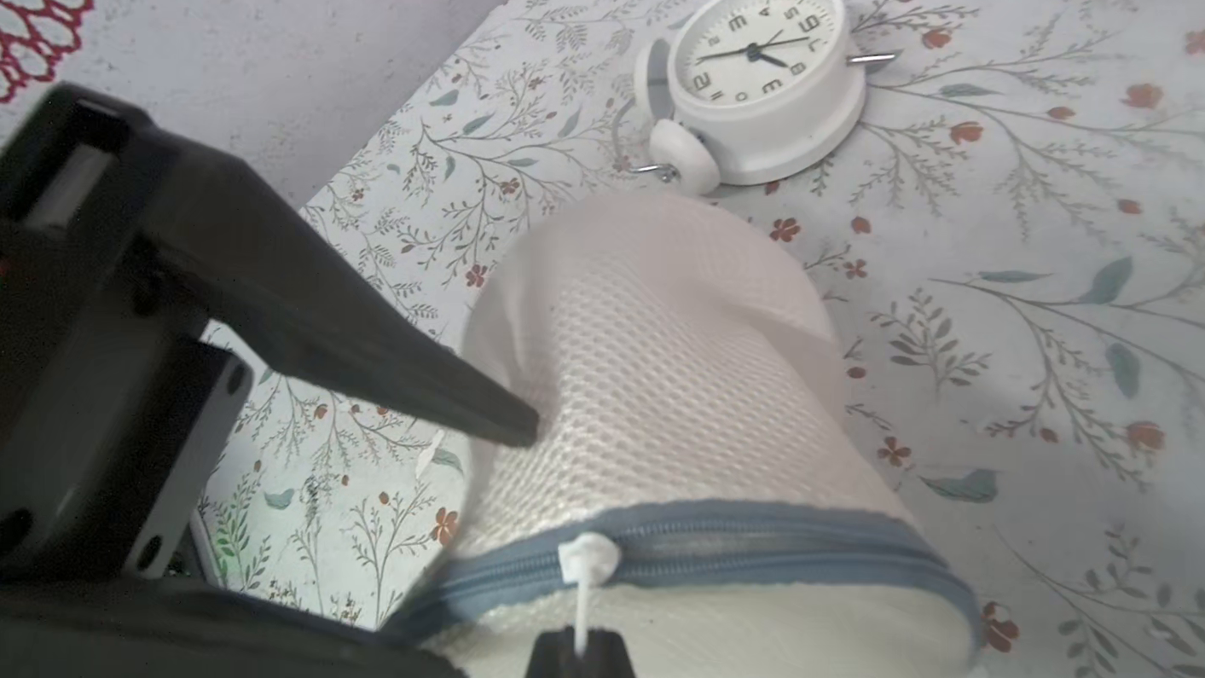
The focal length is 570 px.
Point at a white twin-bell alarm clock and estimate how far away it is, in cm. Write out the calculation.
Pixel: (752, 90)
Opposite edges: (695, 13), (803, 167)
Size in pixels = sqrt((803 - 695)**2 + (167 - 13)**2) = 188 px
Physical size ~ 11.9 cm
Depth = focal length * physical size / size in pixels = 570 * 11.9 / 188 = 36.1 cm
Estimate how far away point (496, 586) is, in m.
0.112
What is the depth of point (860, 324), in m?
0.287
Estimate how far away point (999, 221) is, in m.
0.284
